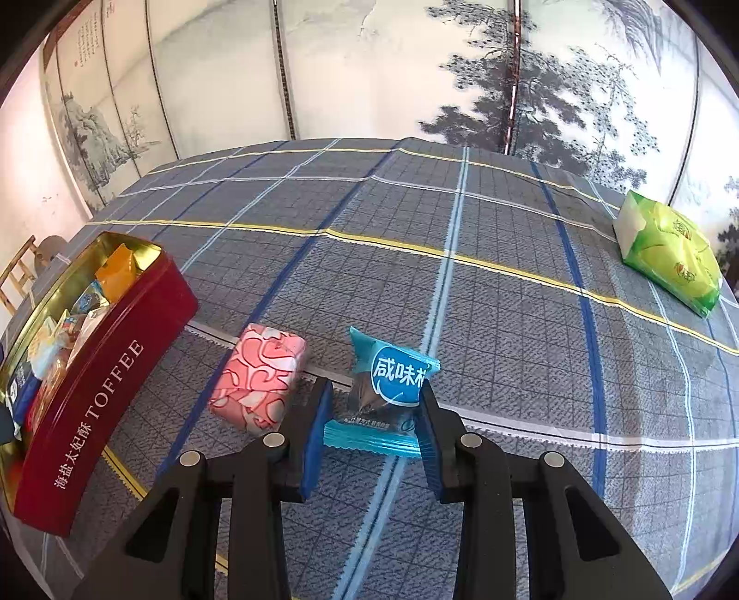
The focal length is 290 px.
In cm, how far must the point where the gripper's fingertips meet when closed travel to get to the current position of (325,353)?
3.4

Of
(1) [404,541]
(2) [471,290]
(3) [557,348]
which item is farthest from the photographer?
(2) [471,290]

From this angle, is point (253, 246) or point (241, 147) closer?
point (253, 246)

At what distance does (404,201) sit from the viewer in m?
0.25

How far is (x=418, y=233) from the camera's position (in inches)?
8.37

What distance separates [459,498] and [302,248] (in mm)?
189

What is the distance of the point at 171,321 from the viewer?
0.496 ft

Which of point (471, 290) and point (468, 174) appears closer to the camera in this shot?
point (471, 290)

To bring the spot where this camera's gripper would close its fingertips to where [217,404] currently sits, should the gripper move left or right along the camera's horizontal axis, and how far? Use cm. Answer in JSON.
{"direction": "left", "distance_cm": 6.6}

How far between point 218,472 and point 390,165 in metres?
0.34

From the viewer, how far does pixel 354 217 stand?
22.9cm

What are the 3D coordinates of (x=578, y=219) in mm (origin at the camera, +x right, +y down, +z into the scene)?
(219, -98, 228)

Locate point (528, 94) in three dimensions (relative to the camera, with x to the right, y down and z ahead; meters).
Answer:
(0.290, -0.402, 0.344)

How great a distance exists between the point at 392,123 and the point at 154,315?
56.4 centimetres

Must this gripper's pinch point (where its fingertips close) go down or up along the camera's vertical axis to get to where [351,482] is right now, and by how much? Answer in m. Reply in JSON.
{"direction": "down", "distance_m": 0.034}

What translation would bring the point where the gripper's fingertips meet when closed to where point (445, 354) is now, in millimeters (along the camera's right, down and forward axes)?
(37, -15, 12)

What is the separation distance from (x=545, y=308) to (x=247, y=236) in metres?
0.24

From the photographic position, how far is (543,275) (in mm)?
176

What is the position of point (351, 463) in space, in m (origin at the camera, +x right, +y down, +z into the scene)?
(-0.008, 0.064, 0.109)

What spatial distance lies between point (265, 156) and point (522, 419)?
1.543 feet

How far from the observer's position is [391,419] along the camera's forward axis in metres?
0.10

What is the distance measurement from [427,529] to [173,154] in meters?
1.13

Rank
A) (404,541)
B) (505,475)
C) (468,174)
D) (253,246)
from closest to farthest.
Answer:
(505,475)
(404,541)
(253,246)
(468,174)

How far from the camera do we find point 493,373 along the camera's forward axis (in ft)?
0.43

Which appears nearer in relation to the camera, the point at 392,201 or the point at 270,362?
the point at 270,362

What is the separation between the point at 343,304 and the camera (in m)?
0.17

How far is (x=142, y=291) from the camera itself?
125 millimetres
